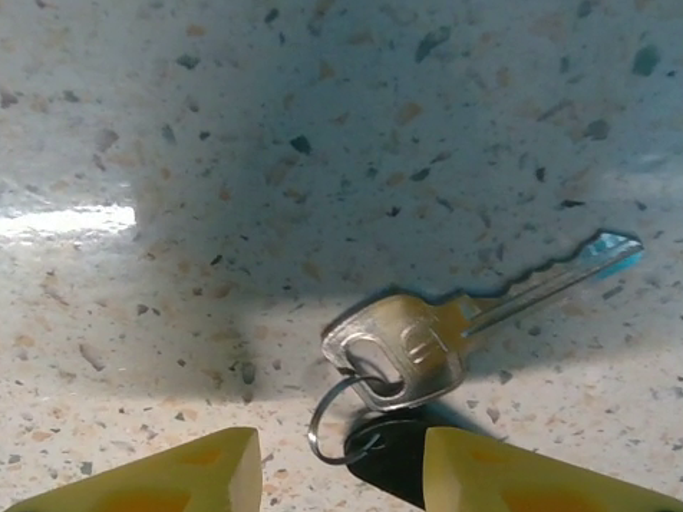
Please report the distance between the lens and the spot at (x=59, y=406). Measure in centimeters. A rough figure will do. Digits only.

10

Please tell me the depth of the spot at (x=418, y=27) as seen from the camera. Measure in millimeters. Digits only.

67

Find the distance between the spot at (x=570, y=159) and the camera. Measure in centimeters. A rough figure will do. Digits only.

8

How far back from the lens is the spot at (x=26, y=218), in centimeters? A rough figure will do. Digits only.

8

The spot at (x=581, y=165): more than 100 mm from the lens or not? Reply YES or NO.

NO

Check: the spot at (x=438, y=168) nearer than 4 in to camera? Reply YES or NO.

YES

